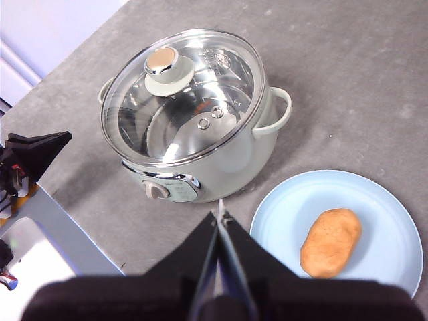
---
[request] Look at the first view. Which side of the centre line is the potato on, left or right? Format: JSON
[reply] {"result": "right"}
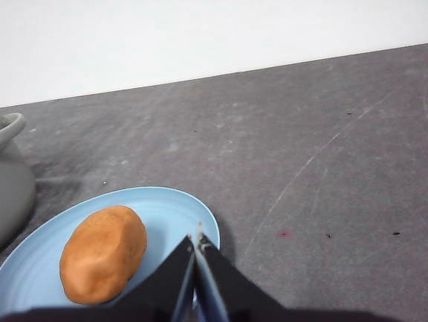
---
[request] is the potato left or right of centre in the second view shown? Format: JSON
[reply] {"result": "left"}
